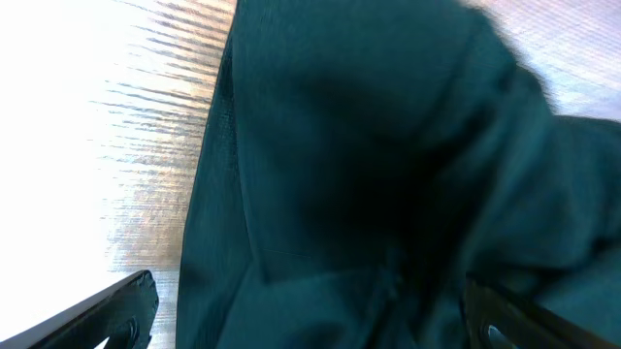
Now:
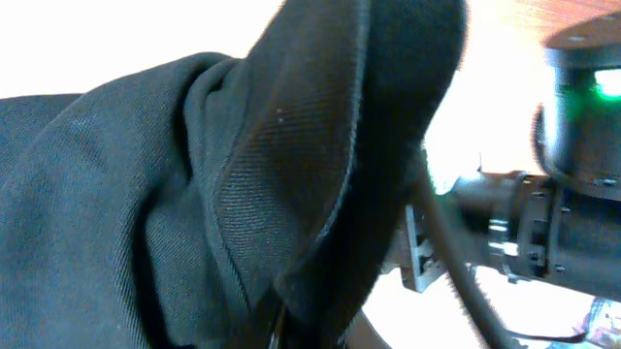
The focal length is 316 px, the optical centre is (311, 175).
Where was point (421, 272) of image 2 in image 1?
out of view
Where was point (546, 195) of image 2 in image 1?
out of view
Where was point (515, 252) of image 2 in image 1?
out of view
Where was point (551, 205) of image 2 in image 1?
out of view
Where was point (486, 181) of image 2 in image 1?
out of view
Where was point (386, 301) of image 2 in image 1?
out of view
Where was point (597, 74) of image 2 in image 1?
out of view
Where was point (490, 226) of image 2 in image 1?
out of view
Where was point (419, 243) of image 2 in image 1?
out of view
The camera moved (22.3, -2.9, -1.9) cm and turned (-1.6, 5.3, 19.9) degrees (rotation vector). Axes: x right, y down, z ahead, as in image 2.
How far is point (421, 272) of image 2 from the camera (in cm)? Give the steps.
Same point in image 1: out of view, so can't triangulate
Estimated depth ≈ 18.3 cm
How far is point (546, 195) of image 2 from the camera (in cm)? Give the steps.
Same point in image 1: out of view, so can't triangulate
Estimated depth ≈ 14.9 cm
